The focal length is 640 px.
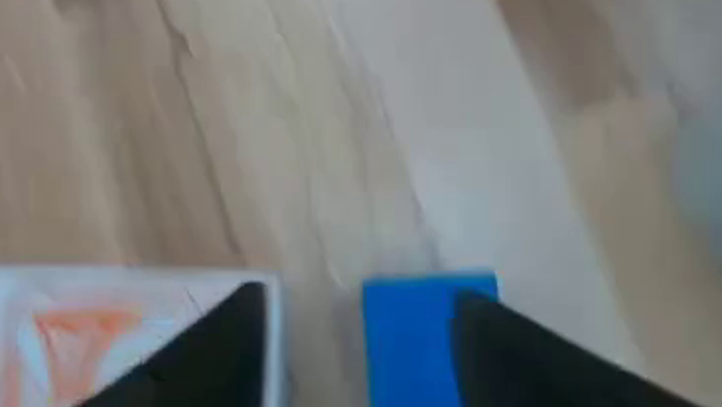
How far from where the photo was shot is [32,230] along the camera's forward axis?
0.603 ft

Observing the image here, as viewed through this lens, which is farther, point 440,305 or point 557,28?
point 557,28

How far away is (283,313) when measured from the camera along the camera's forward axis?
0.595 feet

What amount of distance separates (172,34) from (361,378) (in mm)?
119

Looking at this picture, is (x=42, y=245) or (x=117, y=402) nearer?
(x=117, y=402)

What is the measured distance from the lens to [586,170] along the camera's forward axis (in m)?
0.197

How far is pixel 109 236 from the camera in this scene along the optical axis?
185 mm

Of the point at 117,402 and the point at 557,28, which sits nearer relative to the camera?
the point at 117,402

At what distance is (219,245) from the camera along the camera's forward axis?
0.612 ft

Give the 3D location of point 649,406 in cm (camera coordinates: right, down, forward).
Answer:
(2.9, 2.1, 6.9)

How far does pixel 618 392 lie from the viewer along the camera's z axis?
0.071 metres

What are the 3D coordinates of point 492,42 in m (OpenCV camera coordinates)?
(0.040, -0.050, 0.203)

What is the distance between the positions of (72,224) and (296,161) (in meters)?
0.070

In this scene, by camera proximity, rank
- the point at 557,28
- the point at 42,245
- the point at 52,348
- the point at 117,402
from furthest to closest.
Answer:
the point at 557,28
the point at 42,245
the point at 52,348
the point at 117,402

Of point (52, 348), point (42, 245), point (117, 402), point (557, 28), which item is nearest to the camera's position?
point (117, 402)

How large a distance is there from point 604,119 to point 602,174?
0.017 m

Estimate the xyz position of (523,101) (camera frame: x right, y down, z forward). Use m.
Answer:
(0.049, -0.031, 0.200)

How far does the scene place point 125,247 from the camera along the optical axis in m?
0.185

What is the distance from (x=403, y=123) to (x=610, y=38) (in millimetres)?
70

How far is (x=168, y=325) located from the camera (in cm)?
16.4

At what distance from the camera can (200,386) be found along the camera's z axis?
6.8cm

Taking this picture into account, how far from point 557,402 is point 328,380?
0.117 m

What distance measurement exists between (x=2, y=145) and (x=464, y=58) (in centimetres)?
14.5
